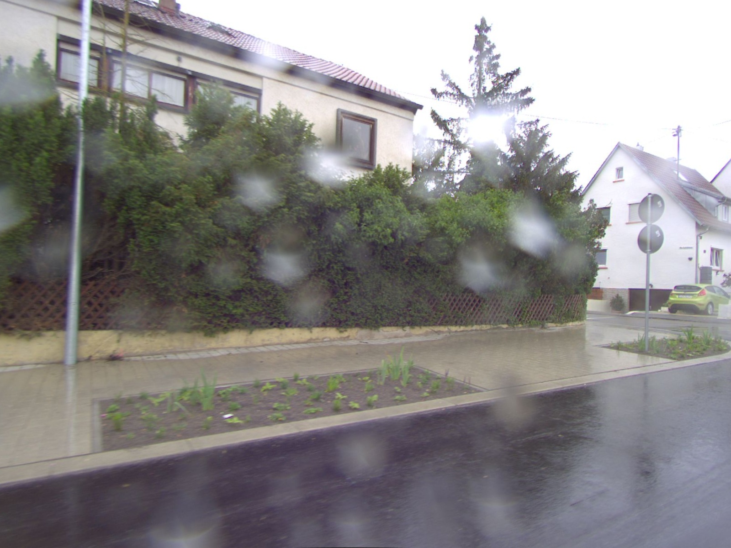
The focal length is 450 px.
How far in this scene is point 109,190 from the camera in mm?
6814

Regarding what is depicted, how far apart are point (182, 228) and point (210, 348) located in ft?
7.27

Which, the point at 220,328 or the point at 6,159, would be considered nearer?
the point at 6,159

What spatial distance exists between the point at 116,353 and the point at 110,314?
67 cm

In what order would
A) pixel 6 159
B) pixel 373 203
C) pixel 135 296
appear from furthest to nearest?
pixel 373 203, pixel 135 296, pixel 6 159

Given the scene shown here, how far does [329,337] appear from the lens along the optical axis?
31.0 feet

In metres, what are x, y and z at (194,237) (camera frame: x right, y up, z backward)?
(-2.73, 0.57, -7.13)

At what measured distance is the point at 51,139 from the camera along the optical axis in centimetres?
631

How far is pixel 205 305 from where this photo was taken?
7.95 metres

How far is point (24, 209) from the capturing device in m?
6.15

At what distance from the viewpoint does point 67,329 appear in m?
6.76

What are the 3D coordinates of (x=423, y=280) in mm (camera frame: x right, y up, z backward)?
(1310, -137, -10309)

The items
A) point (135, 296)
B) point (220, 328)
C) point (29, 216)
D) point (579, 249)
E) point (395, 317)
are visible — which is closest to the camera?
point (29, 216)

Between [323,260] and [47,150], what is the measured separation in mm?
4647

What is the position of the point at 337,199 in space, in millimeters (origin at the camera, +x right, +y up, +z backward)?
(-554, 1391, -8730)

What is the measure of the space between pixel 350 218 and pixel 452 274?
3.79 meters

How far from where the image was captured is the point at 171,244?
23.8ft

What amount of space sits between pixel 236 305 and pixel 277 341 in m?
1.13

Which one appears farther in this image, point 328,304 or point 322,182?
point 328,304

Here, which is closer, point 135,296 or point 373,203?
point 135,296

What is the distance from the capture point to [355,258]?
9054 mm

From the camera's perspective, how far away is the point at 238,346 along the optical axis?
8359 millimetres

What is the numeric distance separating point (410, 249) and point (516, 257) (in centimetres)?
375
